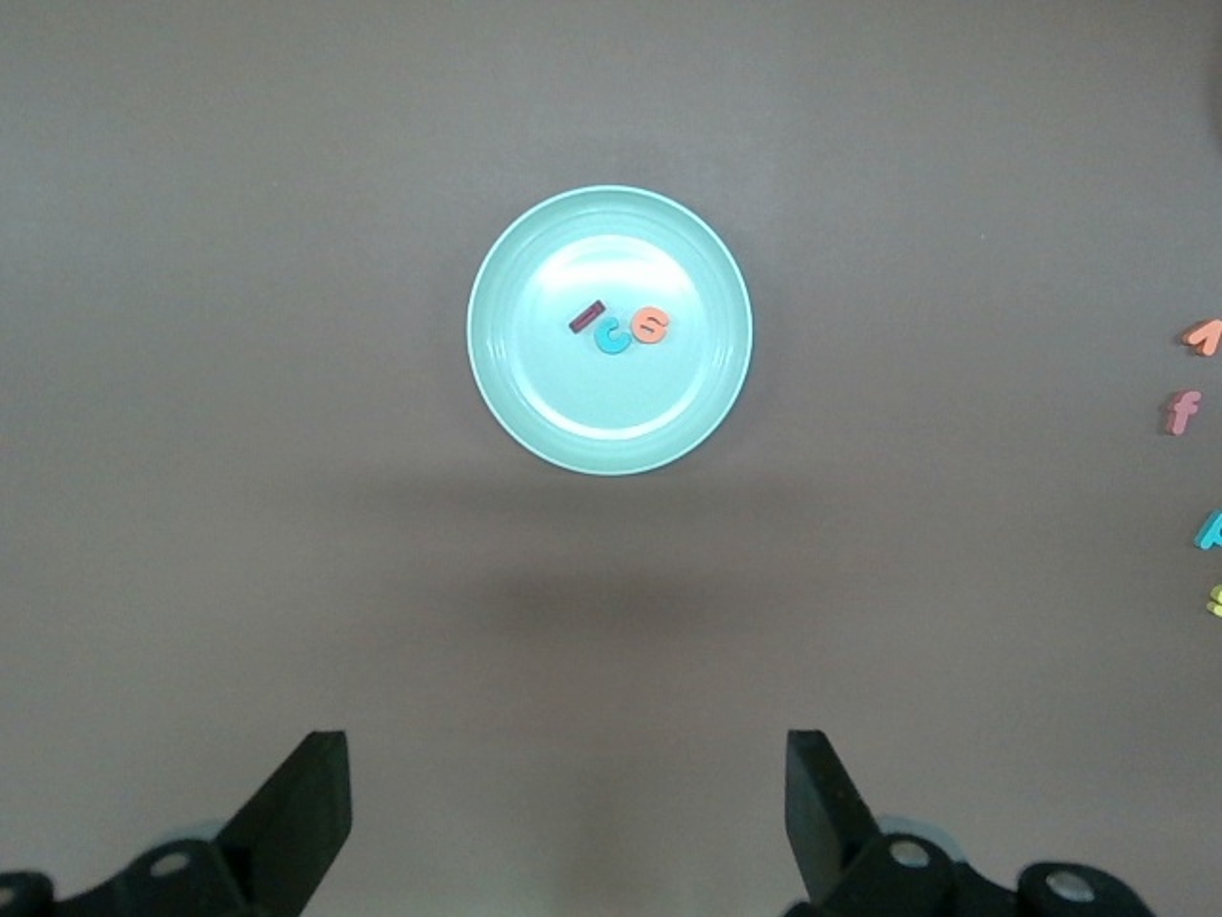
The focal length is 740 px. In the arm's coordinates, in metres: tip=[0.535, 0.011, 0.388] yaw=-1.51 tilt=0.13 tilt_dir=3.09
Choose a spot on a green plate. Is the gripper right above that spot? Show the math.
Green plate: pixel (596, 411)
Going straight down, the gripper lands at: (610, 439)
Error right in the image ≈ -0.009 m
Error up in the image ≈ 0.020 m
Image right, in the arm's axes = (cos(yaw), sin(yaw)) = (cos(-1.51), sin(-1.51)) = (0.061, -0.998)
Image up, in the arm's axes = (-sin(yaw), cos(yaw)) = (0.998, 0.061)
Move = error right * image right + error up * image up = -0.009 * (0.061, -0.998) + 0.020 * (0.998, 0.061) = (0.019, 0.010) m
New position = tip + move = (0.535, 0.011) + (0.019, 0.010) = (0.554, 0.021) m
Length of the move = sqrt(0.019^2 + 0.010^2) = 0.021 m
Lined up (within 0.02 m)? 0.021 >= 0.02, so no
